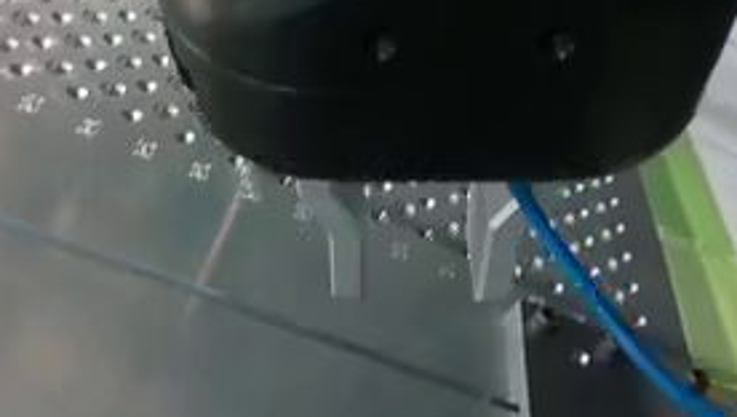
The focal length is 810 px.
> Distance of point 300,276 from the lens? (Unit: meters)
0.275
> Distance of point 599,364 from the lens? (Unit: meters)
0.303
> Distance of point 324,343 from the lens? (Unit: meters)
0.258
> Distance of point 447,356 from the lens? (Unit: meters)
0.278
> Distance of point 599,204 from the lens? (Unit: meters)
0.396
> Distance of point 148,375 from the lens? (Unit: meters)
0.222
